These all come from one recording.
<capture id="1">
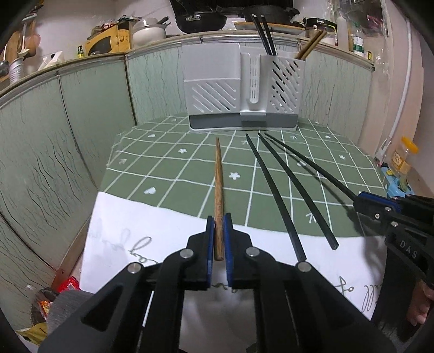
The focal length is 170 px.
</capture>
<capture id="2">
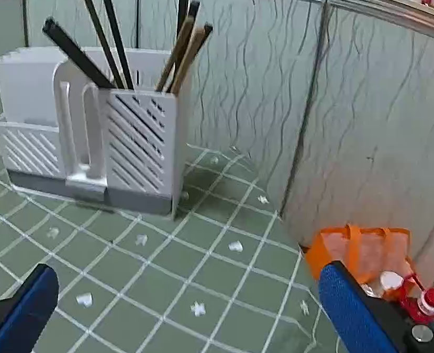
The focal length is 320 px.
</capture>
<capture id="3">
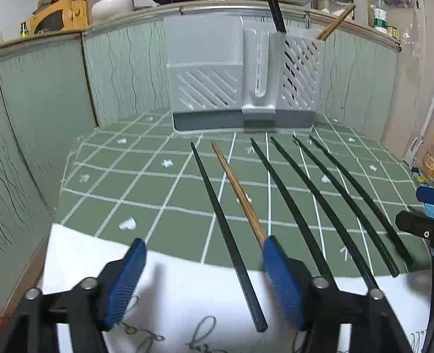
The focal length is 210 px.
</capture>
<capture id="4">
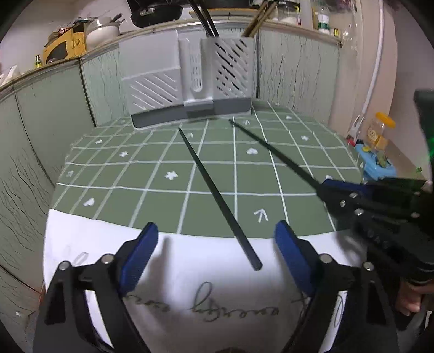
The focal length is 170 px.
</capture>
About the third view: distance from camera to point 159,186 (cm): 21.8
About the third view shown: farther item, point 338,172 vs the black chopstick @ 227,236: point 338,172
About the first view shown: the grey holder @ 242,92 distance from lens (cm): 28.8
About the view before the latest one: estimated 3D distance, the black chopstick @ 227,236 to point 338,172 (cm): 17.7
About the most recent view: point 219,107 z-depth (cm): 31.0
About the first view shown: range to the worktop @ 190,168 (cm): 23.6
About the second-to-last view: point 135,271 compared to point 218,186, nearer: point 135,271
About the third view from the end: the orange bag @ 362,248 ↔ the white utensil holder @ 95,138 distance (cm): 60.3
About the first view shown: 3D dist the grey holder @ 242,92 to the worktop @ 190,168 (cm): 18.5
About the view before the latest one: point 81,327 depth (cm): 4.2
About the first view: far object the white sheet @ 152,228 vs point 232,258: white sheet @ 152,228
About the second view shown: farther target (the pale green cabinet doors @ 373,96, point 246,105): point 246,105
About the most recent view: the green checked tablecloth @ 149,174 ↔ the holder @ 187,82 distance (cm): 18.0
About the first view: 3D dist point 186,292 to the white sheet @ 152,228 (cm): 7.6
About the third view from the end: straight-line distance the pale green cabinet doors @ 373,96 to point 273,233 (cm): 43.8
